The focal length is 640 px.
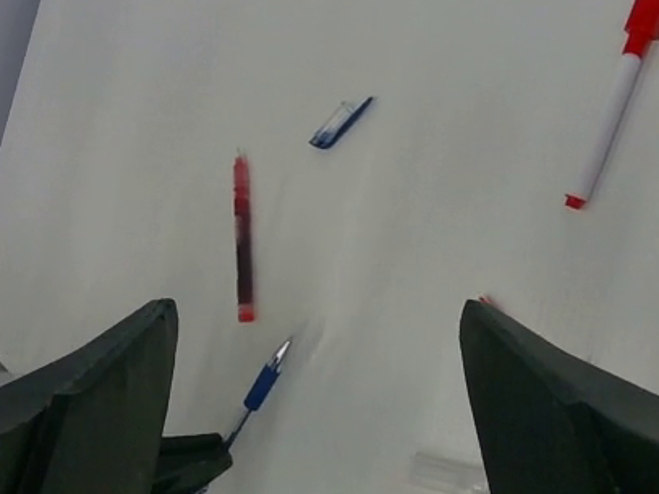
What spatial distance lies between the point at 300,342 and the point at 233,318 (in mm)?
64

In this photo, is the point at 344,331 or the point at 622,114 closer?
the point at 622,114

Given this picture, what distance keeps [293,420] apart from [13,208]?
0.462 meters

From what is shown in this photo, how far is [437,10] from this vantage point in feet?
1.173

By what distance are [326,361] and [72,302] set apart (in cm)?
30.8

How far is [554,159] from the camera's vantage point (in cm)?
30.2

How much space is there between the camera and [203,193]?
473 mm

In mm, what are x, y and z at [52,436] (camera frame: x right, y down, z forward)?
(-36, 25, 82)

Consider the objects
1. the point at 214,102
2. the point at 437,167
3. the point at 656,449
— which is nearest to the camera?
the point at 656,449

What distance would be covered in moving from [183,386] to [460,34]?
0.989 feet

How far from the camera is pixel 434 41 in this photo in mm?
356

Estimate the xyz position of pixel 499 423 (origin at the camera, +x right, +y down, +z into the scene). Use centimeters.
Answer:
(3.2, 3.3, 11.9)

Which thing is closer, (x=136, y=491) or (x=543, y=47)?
(x=136, y=491)

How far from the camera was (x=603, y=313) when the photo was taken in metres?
0.279

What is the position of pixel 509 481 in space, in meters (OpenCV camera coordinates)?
(0.032, 0.042, 0.114)

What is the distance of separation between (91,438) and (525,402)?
69 millimetres

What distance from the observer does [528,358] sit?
10.4cm

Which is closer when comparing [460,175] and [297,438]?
[460,175]

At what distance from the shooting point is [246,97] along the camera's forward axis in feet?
1.494

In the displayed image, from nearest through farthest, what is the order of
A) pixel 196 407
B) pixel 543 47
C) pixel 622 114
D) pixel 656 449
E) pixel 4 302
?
pixel 656 449 → pixel 622 114 → pixel 543 47 → pixel 196 407 → pixel 4 302

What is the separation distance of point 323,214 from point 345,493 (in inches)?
6.39

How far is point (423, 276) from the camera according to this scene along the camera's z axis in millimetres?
341

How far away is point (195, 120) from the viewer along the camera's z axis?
0.491 metres
